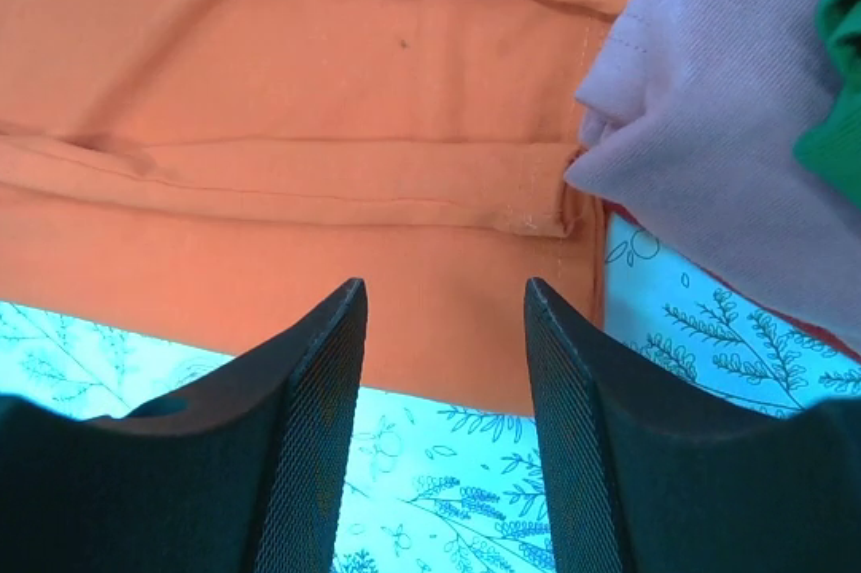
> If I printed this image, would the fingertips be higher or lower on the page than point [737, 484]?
The fingertips are higher in the image.
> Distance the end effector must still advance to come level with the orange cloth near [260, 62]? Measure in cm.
13.2 centimeters in the pointing direction.
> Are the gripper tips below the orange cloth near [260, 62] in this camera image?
Yes.
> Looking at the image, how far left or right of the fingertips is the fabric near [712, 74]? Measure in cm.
Best guess: 5.0 centimeters right.
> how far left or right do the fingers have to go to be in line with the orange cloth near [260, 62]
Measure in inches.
3.1 inches left.
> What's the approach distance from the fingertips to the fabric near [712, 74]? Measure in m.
Roughly 0.012 meters ahead of the tips.
